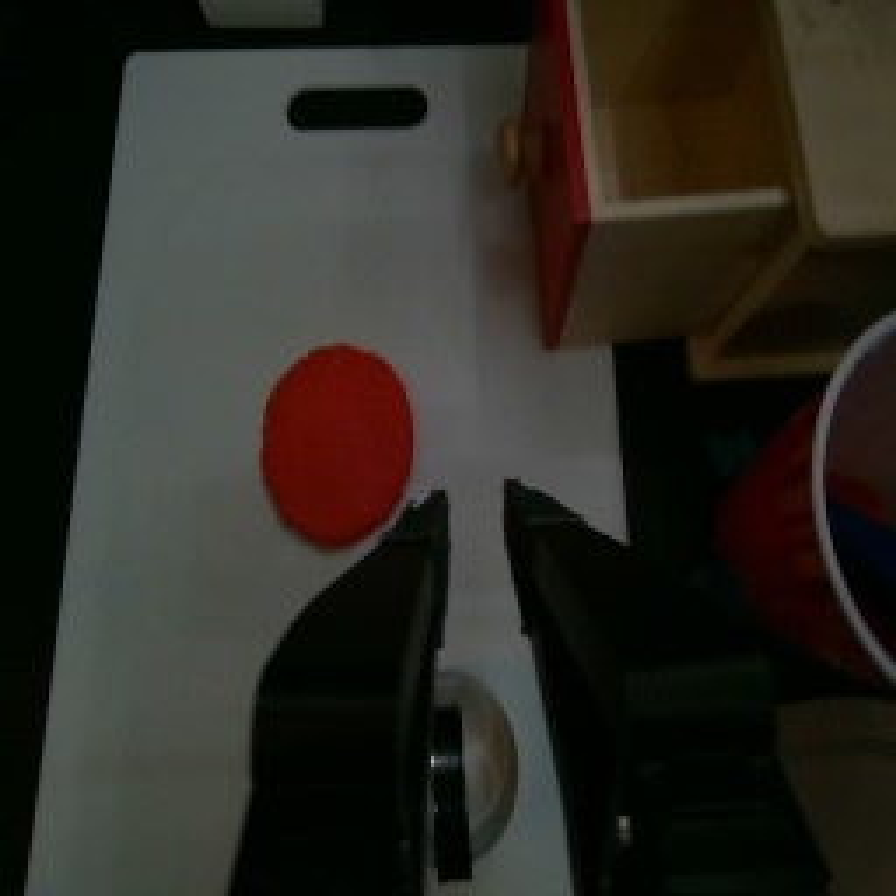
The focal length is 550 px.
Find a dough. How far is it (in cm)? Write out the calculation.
Pixel: (341, 446)
Edges: (260, 446), (411, 446)
Size in pixels = 411 − 260 = 151 px
Actual size ≈ 6.6 cm
Depth = focal length × actual size / size in pixels = 550 × 6.6 / 151 = 24.0 cm
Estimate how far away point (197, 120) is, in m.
0.288
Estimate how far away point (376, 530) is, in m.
0.239
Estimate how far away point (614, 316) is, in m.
0.236
